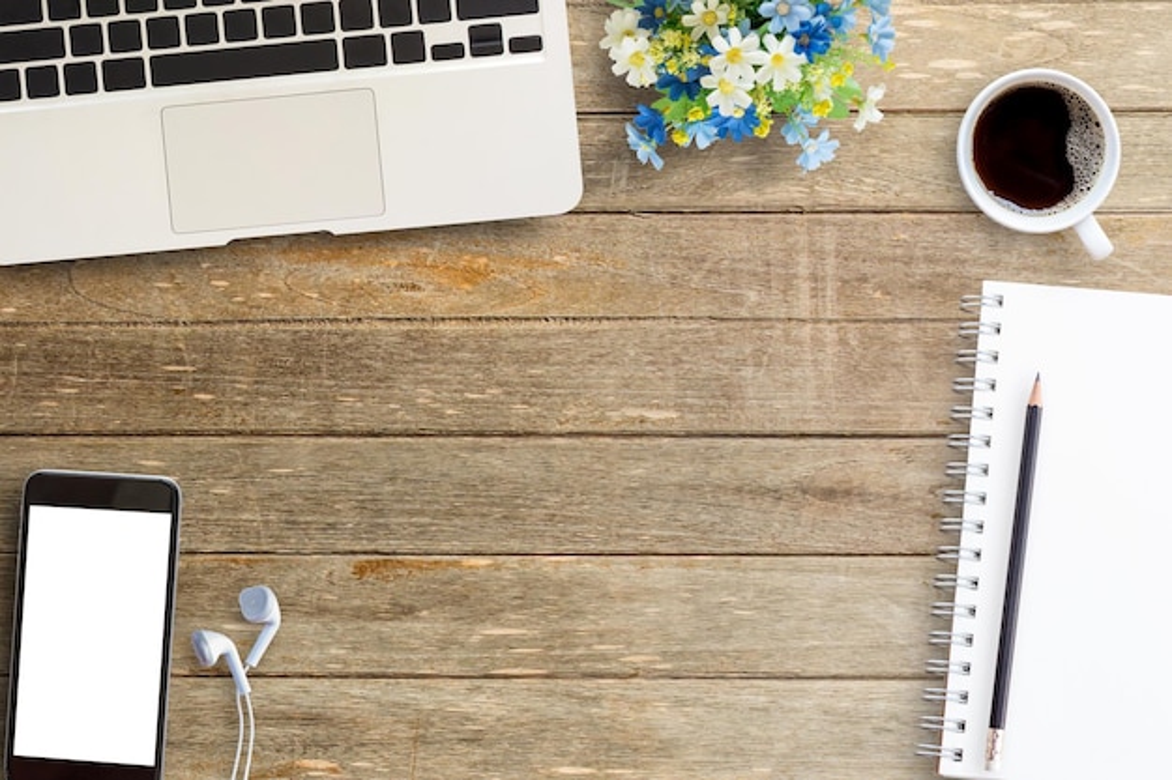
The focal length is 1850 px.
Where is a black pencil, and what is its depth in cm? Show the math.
Pixel: (1011, 586)
Endpoints: (993, 765), (1038, 376)
Span in pixels = sqrt((1038 - 993)^2 + (765 - 376)^2) = 392 px
True span: about 18.8 cm
Depth = focal length * true span / span in pixels = 1850 * 18.8 / 392 = 88.7 cm
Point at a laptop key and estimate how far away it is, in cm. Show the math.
Pixel: (244, 62)
Endpoints: (150, 72), (336, 55)
Span in pixels = sqrt((336 - 150)^2 + (72 - 55)^2) = 187 px
True span: about 8.8 cm
Depth = focal length * true span / span in pixels = 1850 * 8.8 / 187 = 87.1 cm
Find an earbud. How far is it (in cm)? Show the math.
Pixel: (261, 614)
Endpoints: (253, 668), (261, 586)
Span in pixels = sqrt((261 - 253)^2 + (668 - 586)^2) = 82 px
True span: about 4.0 cm
Depth = focal length * true span / span in pixels = 1850 * 4.0 / 82 = 90.2 cm
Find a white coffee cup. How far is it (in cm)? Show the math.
Pixel: (1075, 201)
Endpoints: (998, 79), (1101, 259)
Span in pixels = sqrt((1101 - 998)^2 + (259 - 79)^2) = 207 px
True span: about 9.9 cm
Depth = focal length * true span / span in pixels = 1850 * 9.9 / 207 = 88.5 cm
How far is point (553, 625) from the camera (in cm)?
91.4
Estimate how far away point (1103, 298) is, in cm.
89.9
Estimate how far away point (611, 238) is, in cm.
91.2
